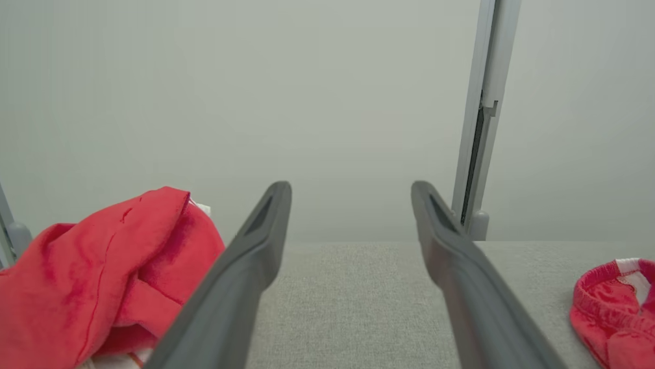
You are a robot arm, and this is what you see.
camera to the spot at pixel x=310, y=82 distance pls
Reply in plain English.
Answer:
The spot at pixel x=310, y=82 sits about 631 millimeters away.
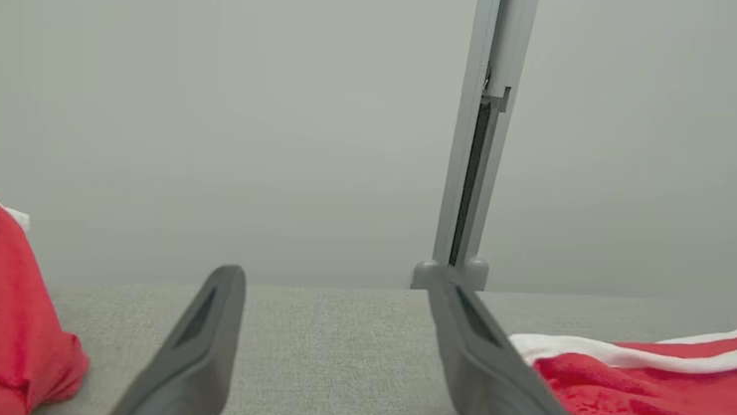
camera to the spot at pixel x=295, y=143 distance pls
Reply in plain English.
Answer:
The spot at pixel x=295, y=143 sits about 665 millimeters away.
